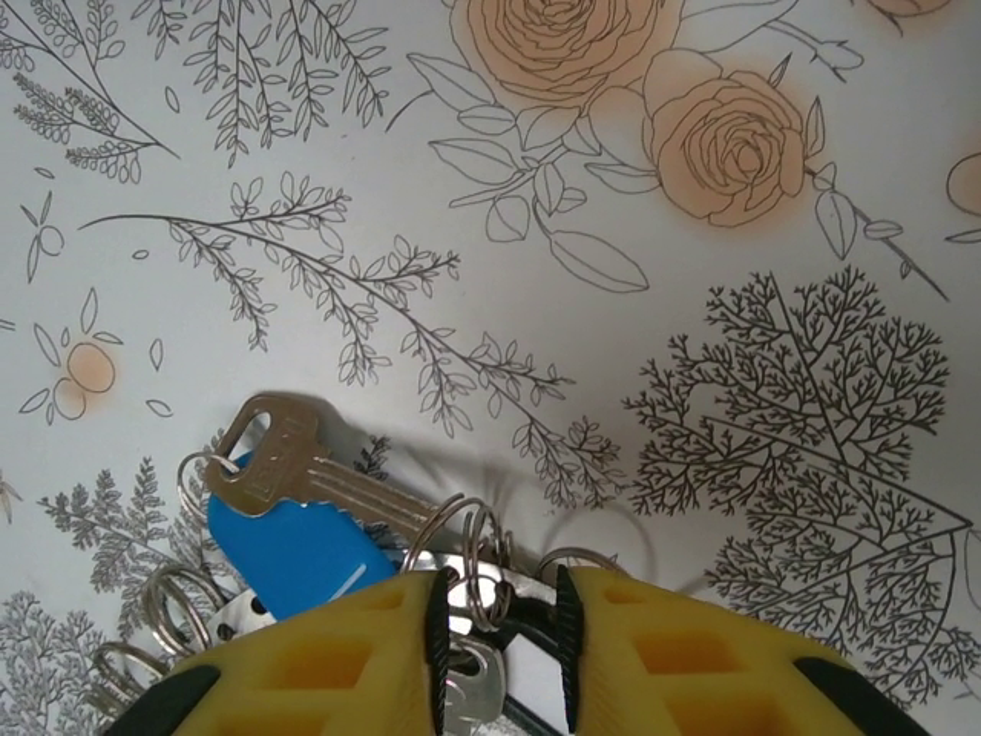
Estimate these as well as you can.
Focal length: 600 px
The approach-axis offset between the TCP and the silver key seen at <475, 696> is 16 millimeters.
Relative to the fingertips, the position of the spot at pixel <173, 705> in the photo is lower.
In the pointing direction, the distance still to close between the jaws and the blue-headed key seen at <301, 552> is 19 millimeters.
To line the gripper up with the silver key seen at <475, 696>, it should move 5 millimeters to the left and 45 millimeters down.
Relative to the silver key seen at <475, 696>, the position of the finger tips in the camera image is higher.
